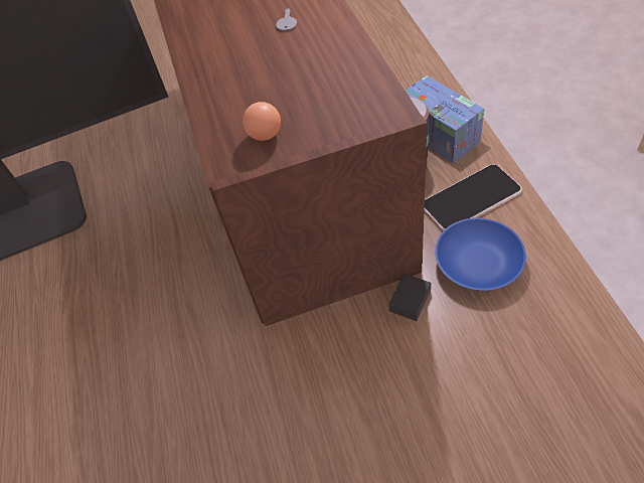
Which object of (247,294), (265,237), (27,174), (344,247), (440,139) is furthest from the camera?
(27,174)

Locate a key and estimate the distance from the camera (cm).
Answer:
[287, 22], 77.4 cm

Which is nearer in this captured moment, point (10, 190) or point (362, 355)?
point (362, 355)

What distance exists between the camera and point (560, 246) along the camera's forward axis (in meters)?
0.87

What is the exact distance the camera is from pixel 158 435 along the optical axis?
76.9 centimetres

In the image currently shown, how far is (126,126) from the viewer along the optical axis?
3.710 ft

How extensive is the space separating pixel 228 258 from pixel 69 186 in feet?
1.09

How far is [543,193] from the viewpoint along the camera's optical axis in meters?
1.90

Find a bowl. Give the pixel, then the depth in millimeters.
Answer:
(480, 254), 872 millimeters

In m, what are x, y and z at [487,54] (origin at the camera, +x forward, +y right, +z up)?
(2.329, 0.630, 0.710)

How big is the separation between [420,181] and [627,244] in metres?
1.30

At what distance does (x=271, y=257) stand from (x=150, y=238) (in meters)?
0.31

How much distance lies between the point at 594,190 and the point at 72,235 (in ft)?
5.05

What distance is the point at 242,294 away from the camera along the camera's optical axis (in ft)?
2.89

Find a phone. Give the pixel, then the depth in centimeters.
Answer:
[471, 196], 93.0 centimeters

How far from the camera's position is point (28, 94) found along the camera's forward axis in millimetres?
877

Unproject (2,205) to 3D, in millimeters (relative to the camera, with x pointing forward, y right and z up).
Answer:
(1005, -524, 59)

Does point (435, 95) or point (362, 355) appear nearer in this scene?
point (362, 355)

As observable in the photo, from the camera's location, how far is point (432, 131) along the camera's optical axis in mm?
977

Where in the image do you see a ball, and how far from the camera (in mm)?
(262, 121), 624 mm

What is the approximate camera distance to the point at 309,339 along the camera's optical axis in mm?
826
